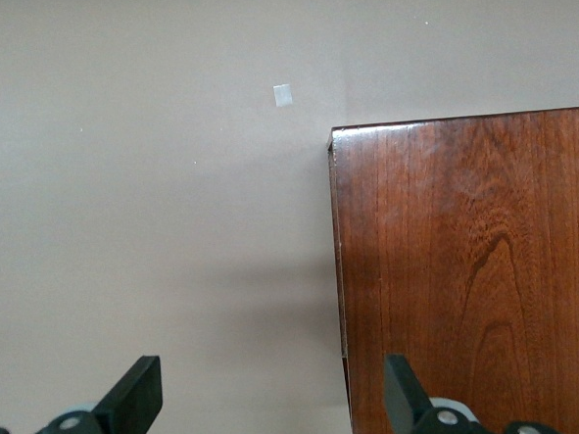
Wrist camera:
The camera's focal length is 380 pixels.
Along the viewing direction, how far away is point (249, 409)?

approx. 0.620 m

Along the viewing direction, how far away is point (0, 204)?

approx. 0.606 m

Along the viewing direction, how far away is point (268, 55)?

approx. 0.555 m

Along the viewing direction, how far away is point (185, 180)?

approx. 0.584 m

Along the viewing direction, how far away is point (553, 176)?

approx. 0.353 m

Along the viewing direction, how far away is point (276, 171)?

approx. 0.574 m

